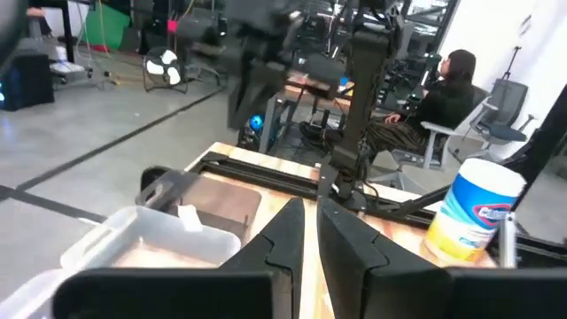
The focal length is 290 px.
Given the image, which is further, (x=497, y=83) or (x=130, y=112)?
(x=497, y=83)

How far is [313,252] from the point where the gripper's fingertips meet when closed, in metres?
0.476

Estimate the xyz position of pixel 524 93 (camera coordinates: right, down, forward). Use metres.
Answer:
(2.917, -0.841, 3.469)

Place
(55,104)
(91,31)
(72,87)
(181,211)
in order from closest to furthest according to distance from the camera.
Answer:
(181,211), (55,104), (72,87), (91,31)

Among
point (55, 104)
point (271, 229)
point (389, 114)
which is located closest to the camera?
point (271, 229)

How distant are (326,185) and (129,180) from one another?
180.4 centimetres

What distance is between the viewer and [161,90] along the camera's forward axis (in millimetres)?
4029

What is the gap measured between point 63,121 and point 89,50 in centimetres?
251.8

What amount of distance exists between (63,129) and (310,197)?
2.699 meters

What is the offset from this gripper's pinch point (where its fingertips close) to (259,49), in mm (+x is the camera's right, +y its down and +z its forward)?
(-38, -139, 195)

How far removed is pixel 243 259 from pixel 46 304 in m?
0.419

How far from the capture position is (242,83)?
0.313 metres

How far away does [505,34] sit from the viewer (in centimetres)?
361.3

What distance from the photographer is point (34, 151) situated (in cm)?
212.1

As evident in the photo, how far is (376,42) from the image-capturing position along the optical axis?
51.5 cm

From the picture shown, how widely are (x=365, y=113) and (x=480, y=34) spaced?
14.049 ft

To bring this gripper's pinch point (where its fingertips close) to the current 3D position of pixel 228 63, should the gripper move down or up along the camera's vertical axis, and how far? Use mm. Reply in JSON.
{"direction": "up", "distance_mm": 125}

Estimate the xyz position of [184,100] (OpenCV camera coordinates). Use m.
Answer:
(-1.363, -0.835, 3.877)

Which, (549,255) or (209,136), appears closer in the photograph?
(549,255)

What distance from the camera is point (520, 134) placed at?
11.290 ft

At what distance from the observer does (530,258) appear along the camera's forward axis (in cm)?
67.6

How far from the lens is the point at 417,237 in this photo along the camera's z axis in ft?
2.209

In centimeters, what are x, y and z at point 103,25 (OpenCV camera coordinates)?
(-280.9, -211.2, 437.6)

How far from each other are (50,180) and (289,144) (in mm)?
1802

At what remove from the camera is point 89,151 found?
2274mm

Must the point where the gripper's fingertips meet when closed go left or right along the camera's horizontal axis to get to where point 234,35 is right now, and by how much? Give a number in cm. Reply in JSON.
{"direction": "left", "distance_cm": 6.4}
